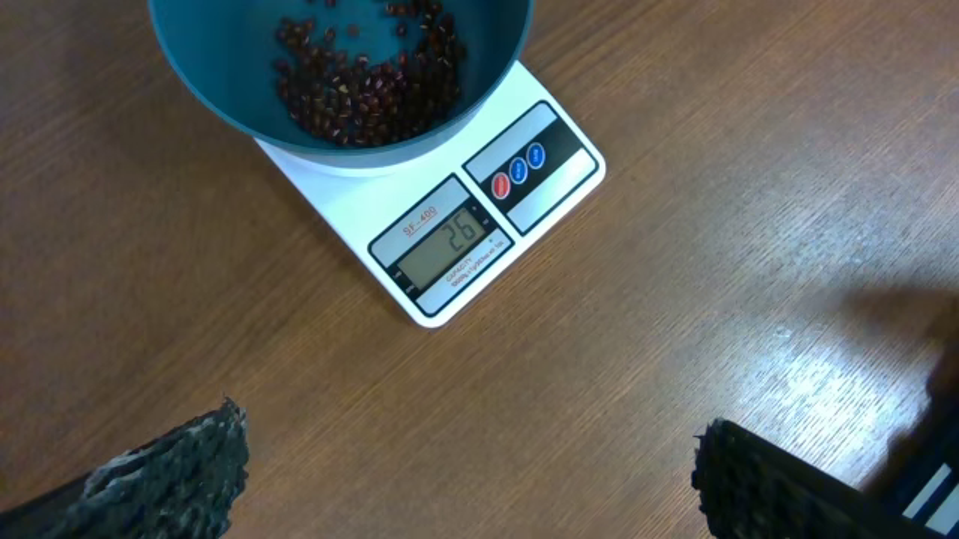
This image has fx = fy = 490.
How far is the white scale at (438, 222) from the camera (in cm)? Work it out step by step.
Real size: about 15.1 cm
Opposite edges: (344, 239), (530, 75)
Size in the image = sqrt((530 - 344)^2 + (239 - 75)^2) = 248 px
Depth = focal length * real size / size in the image = 490 * 15.1 / 248 = 29.8 cm
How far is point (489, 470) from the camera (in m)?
0.285
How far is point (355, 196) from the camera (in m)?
0.280
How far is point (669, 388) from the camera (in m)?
0.300
